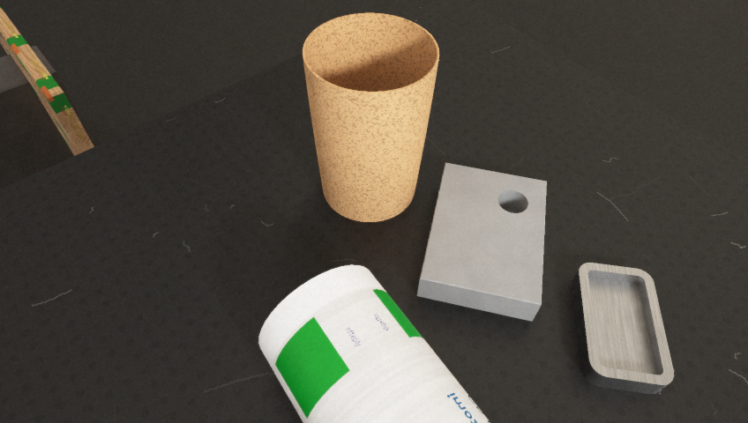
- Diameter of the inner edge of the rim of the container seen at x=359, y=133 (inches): 2.8
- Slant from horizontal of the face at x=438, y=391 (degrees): 29
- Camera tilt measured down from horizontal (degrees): 51
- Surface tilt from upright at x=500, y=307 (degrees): 0
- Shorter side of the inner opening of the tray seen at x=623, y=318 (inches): 1.3
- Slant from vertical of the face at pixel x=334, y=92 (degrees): 1
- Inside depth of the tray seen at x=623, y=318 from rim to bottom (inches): 0.3
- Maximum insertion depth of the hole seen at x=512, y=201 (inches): 0.7
